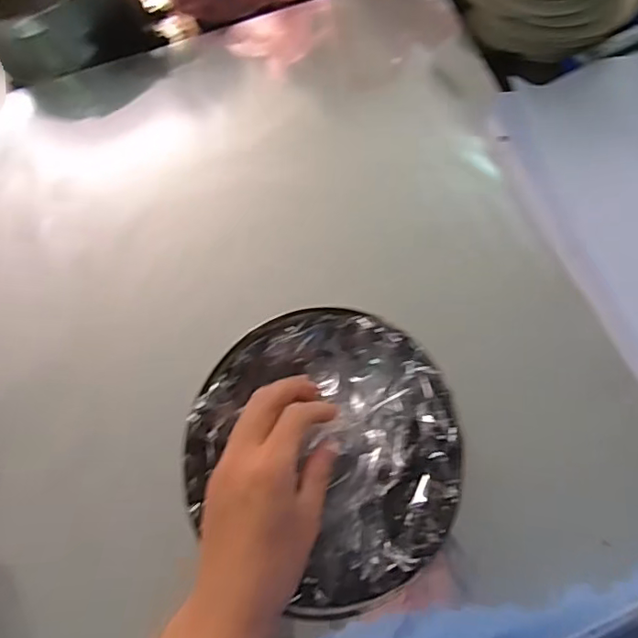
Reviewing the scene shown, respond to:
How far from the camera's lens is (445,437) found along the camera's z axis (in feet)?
1.159

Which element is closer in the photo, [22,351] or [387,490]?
[387,490]

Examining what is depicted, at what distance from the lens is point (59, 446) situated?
45.2 centimetres

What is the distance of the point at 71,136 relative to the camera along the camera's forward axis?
55.8 cm

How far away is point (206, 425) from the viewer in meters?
0.376

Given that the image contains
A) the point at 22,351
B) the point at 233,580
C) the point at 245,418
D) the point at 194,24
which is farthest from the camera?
the point at 194,24

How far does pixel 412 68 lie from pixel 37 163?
0.469 metres

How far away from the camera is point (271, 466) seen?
318mm

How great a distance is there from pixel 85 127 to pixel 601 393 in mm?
636

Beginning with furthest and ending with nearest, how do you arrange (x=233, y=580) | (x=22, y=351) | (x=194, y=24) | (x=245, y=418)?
(x=194, y=24) > (x=22, y=351) > (x=245, y=418) > (x=233, y=580)

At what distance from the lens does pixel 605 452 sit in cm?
57.6

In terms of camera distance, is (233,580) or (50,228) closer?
(233,580)

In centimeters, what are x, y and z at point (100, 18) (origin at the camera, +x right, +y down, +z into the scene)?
(-22.7, -31.8, 54.7)

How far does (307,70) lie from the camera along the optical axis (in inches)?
26.96

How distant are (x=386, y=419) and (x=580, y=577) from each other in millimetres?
360

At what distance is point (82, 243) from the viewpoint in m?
0.484

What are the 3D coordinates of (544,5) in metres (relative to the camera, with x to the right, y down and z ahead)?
(0.204, -0.283, 0.425)

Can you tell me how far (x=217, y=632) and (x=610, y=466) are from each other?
1.509ft

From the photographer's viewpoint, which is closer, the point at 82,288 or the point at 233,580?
the point at 233,580

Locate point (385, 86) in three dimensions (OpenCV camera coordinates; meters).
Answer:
(0.095, -0.327, 0.696)

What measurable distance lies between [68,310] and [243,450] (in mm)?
226

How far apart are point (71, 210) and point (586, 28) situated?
0.505 metres

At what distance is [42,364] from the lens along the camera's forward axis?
0.459 m
